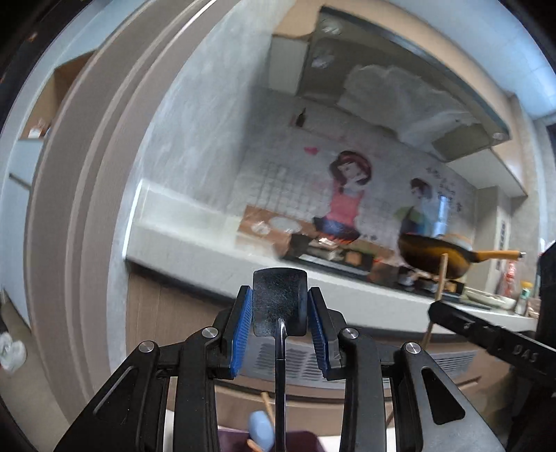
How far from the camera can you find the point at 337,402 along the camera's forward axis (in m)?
0.29

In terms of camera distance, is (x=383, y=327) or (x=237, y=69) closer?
(x=383, y=327)

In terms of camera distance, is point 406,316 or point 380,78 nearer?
point 406,316

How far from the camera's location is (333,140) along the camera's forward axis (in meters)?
0.83

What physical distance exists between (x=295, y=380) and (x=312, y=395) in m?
0.05

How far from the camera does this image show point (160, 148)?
249 millimetres

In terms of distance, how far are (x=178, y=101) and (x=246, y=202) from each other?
23.16 inches

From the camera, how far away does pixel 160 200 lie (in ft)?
0.91

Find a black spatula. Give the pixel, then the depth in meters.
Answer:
[279, 300], 0.103 meters

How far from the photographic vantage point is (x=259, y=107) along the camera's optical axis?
76.0 cm

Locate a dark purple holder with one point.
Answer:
(302, 440)

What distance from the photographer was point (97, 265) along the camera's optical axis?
16.6 cm

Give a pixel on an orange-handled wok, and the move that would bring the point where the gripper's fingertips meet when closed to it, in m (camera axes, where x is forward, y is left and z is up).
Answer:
(438, 253), offset (0.364, -0.463, -0.019)

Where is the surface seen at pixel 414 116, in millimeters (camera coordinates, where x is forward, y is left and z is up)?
(632, -544, 478)

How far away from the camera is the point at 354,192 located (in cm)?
84.4

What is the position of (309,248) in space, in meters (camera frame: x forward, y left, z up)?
(0.511, -0.075, -0.031)

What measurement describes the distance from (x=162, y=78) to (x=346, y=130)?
2.793ft

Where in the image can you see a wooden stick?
(267, 403)

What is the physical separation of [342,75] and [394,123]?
31.2 centimetres

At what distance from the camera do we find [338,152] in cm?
83.7

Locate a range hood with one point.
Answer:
(399, 87)

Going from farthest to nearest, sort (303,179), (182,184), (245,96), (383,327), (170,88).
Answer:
(303,179) → (245,96) → (182,184) → (383,327) → (170,88)
